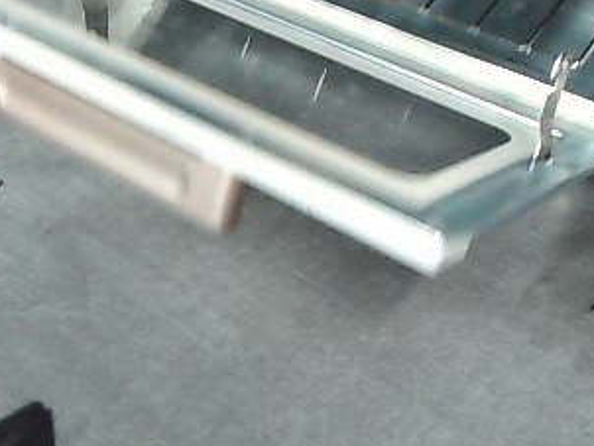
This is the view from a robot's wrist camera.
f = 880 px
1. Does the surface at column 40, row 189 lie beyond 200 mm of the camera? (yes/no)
Yes.
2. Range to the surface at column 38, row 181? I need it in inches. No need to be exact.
19 in.
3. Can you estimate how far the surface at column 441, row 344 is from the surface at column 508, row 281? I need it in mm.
42 mm.
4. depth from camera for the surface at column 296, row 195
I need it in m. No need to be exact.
0.29 m.
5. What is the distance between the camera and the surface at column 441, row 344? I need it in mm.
374 mm.
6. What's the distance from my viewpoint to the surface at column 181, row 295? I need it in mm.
413 mm.
